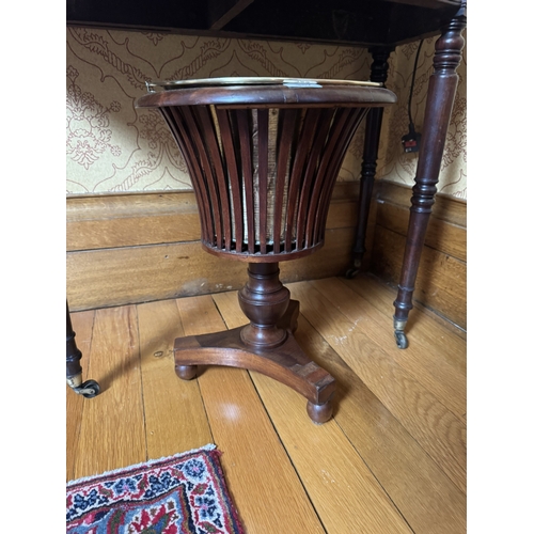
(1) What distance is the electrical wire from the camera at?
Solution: About 132 centimeters
